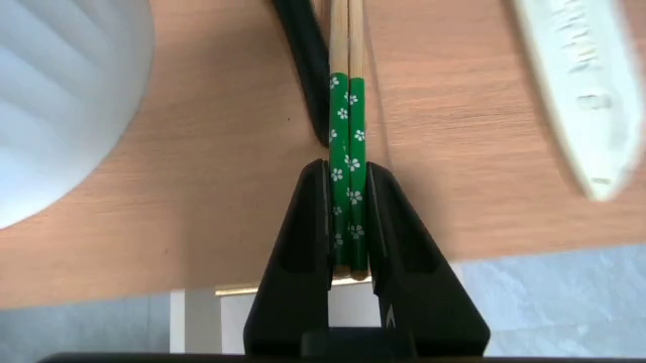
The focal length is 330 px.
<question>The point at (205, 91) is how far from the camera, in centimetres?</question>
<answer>About 16.5 centimetres.</answer>
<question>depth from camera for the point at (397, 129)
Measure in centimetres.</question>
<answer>About 15.7 centimetres.</answer>
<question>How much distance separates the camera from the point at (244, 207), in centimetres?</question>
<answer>About 14.9 centimetres.</answer>
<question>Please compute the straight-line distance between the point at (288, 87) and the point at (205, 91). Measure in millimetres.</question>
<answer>About 42 millimetres.</answer>
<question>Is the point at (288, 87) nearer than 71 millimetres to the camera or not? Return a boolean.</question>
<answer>False</answer>
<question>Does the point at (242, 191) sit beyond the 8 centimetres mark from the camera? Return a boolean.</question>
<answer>True</answer>
